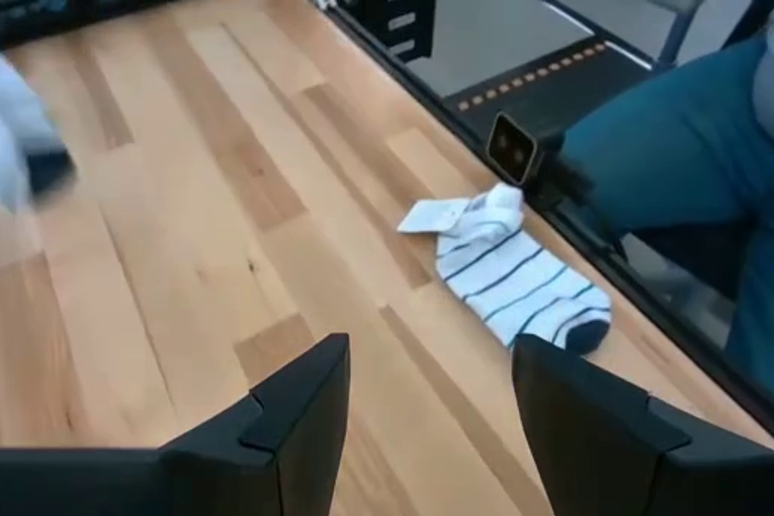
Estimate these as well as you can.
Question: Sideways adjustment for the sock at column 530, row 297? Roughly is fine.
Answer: right by 8 cm

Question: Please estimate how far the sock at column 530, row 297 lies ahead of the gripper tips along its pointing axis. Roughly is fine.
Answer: around 18 cm

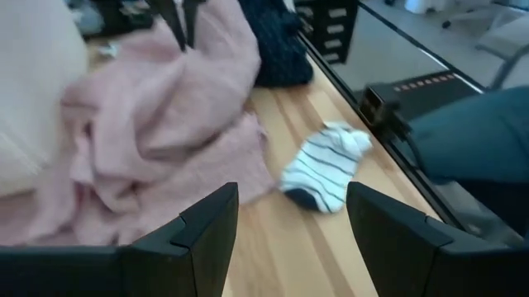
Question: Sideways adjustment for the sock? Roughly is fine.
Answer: right by 5 cm

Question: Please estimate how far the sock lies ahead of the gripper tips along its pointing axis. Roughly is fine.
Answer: around 18 cm

